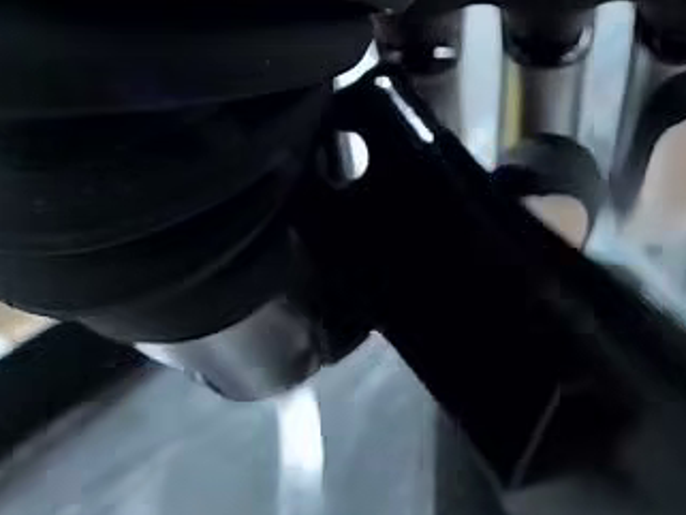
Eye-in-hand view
Could you estimate how far pixel column 625, row 357 is from the camera?
around 0.073 metres

Say whether pixel column 672, row 71 is located less than 0.08 metres from the camera that shot this.
no

i need the depth for pixel column 535, row 221
around 0.088 metres

Pixel column 603, row 456 — depth?
around 0.075 metres

